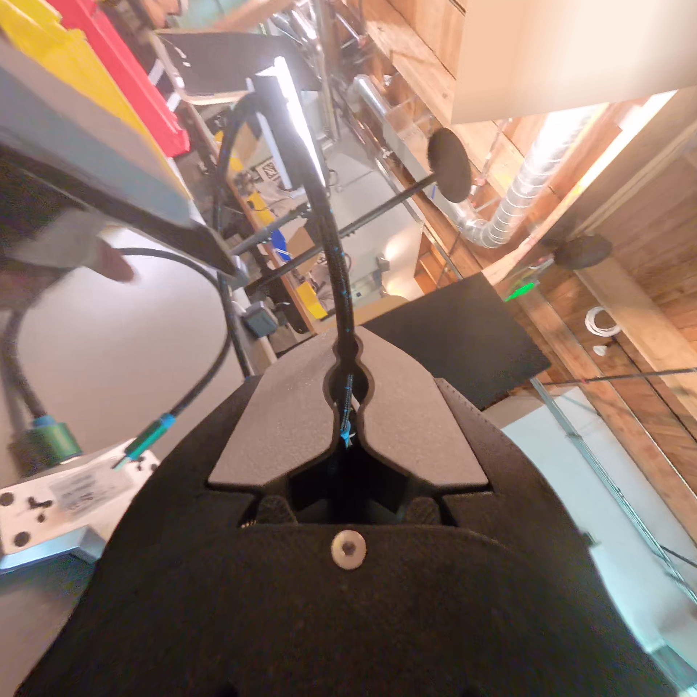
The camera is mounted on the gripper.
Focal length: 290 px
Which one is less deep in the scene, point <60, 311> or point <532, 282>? Point <60, 311>
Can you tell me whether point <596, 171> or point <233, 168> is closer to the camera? Point <596, 171>
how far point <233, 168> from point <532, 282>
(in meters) 3.34 meters
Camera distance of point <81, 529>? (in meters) 0.17 meters
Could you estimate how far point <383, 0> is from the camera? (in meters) 3.66 meters
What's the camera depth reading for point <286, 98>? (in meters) 0.69 meters
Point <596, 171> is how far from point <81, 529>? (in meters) 2.09 meters
